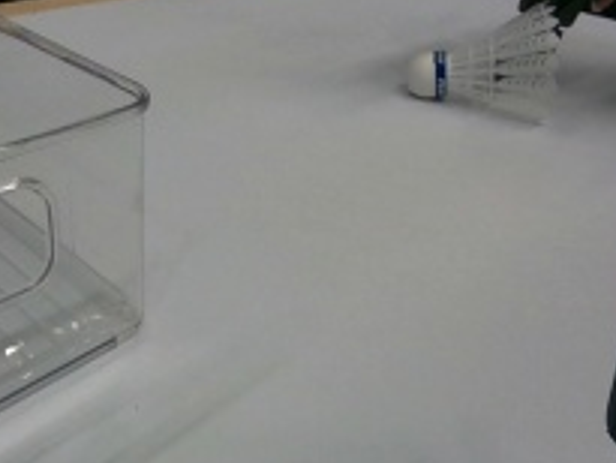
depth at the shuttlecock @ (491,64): 39 cm
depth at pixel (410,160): 34 cm
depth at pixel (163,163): 30 cm
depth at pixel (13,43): 20 cm
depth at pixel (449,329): 23 cm
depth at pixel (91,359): 19 cm
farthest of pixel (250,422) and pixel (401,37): Pixel (401,37)
